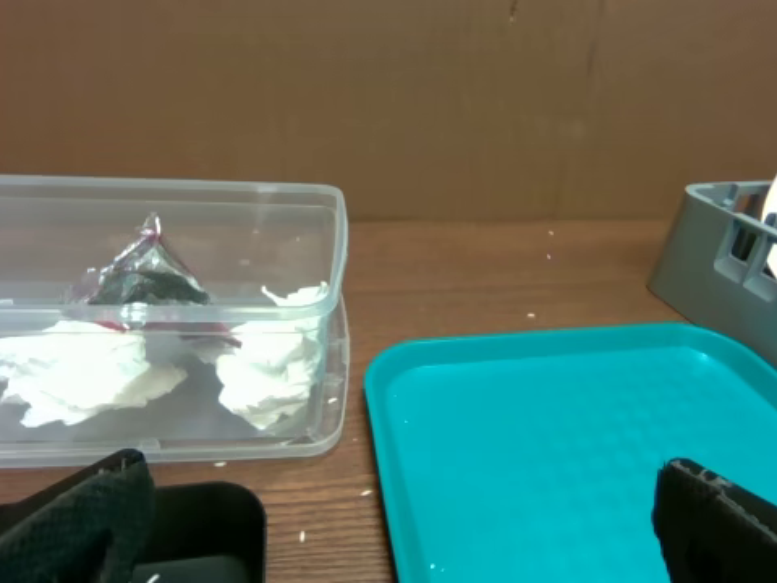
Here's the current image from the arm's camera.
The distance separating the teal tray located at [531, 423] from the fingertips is 26.5 centimetres.
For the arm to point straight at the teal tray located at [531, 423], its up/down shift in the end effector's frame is 15.4 centimetres down.
